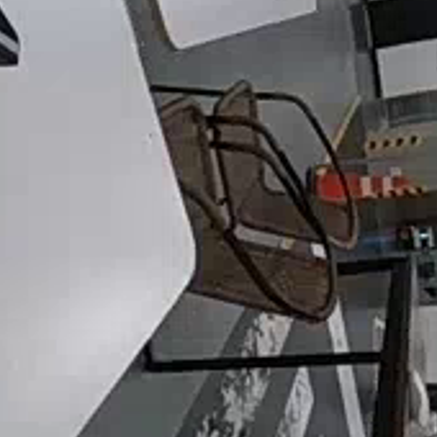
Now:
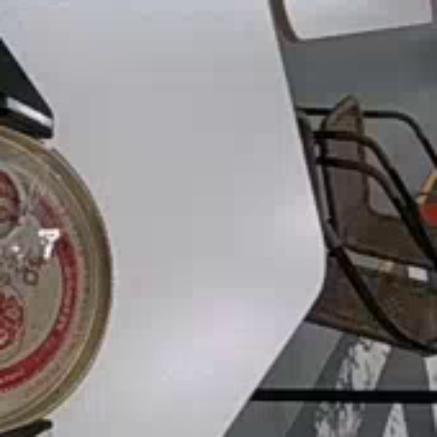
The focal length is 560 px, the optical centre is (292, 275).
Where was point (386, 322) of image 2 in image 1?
[274, 295]
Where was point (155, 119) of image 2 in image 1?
[40, 165]
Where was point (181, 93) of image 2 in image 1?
[60, 141]
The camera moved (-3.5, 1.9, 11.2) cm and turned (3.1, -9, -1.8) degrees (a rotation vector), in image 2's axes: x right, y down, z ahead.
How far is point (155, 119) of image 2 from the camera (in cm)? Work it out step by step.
Same point in image 1: (40, 165)
Lens distortion: small
With the camera's turn undone = (40, 165) rotated by (-3.1, 9, 1.8) degrees = (144, 195)
Shift in y = 195 − 119 = 76 px
Pixels from centre = 195 − 275 = -80 px
Depth = (focal length × move down − pixels from centre × move ahead) ÷ shift = (560 × 1.9 − (-80) × 11.2) ÷ 76 = (1064 − (-896)) ÷ 76 = 1960 ÷ 76 = 25.8 cm
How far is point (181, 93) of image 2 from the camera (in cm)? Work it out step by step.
Same point in image 1: (60, 141)
Lens distortion: small
With the camera's turn undone = (60, 141) rotated by (-3.1, 9, 1.8) degrees = (163, 173)
Shift in y = 173 − 93 = 80 px
Pixels from centre = 173 − 275 = -102 px
Depth = (focal length × move down − pixels from centre × move ahead) ÷ shift = (560 × 1.9 − (-102) × 11.2) ÷ 80 = (1064 − (-1142.4)) ÷ 80 = 2206.4 ÷ 80 = 27.6 cm
